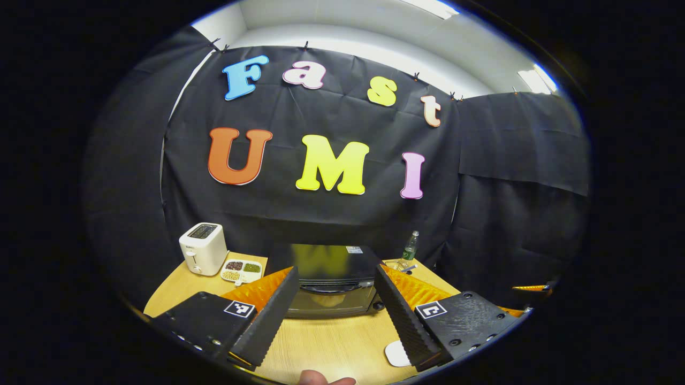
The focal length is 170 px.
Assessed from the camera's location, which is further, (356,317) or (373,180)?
(373,180)

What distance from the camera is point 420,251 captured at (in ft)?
3.001

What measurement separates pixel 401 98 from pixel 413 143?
0.320 m

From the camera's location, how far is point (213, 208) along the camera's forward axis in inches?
24.46

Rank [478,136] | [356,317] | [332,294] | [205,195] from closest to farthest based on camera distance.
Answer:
[332,294], [356,317], [205,195], [478,136]

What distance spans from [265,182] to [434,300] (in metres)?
0.742

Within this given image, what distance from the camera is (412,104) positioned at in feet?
2.640

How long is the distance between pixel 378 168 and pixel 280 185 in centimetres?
47.6

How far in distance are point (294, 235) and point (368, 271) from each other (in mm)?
473

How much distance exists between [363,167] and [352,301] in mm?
653

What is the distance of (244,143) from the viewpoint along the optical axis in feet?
2.098

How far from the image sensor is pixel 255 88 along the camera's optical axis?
1.913 feet

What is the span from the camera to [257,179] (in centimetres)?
67.9

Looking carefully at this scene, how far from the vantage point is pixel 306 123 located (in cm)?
70.3

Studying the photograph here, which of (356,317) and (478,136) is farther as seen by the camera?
(478,136)

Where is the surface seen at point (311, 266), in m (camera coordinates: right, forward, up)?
(-0.068, 0.358, -0.179)

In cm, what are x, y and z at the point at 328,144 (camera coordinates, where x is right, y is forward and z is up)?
(-5.8, 74.5, 27.5)

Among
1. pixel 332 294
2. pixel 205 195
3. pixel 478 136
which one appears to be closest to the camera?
pixel 332 294

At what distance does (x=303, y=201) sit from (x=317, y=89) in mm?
634

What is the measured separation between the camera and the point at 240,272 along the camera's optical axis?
1.483 ft

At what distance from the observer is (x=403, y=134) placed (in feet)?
2.687

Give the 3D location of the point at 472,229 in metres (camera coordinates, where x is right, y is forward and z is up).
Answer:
(0.780, 0.786, -0.213)

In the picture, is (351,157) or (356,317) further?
(351,157)
